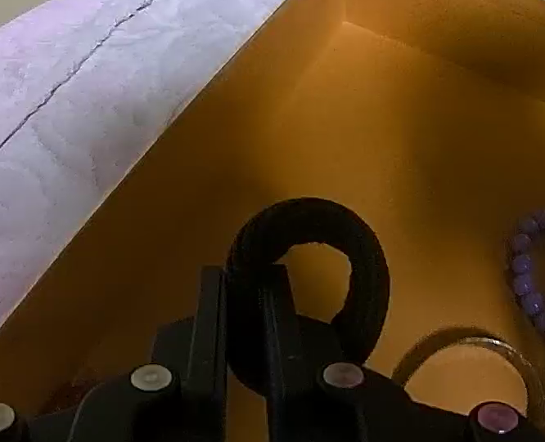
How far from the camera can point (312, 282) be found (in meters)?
0.198

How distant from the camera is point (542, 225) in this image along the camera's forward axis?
7.94 inches

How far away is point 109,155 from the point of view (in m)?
0.238

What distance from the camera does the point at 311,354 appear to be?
92mm

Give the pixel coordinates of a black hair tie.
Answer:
(310,270)

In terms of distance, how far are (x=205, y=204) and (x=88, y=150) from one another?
0.075 meters

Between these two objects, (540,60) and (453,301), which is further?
(540,60)

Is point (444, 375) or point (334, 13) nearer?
point (444, 375)

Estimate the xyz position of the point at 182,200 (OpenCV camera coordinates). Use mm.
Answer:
(-35, -8, 195)

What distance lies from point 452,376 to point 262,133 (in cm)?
13.7

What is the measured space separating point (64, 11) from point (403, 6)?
20.8 centimetres

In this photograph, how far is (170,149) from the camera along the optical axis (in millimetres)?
171

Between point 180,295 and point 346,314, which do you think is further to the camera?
point 180,295

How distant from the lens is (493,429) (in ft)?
0.230

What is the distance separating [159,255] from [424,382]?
113 millimetres

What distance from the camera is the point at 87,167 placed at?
0.234 m

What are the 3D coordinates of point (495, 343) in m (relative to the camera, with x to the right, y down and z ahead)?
(0.087, 0.050, 0.179)

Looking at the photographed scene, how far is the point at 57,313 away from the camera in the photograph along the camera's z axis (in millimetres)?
150
